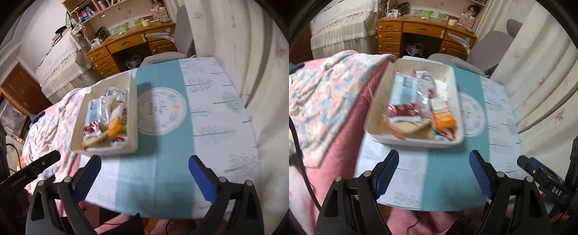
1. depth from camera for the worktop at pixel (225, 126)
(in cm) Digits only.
27.3
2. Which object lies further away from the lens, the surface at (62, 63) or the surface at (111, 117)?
surface at (62, 63)
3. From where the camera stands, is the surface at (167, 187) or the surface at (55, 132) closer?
surface at (167, 187)
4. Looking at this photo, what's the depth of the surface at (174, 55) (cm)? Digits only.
49.7
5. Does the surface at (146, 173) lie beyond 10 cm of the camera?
Yes.
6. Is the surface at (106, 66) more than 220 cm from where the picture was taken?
No.
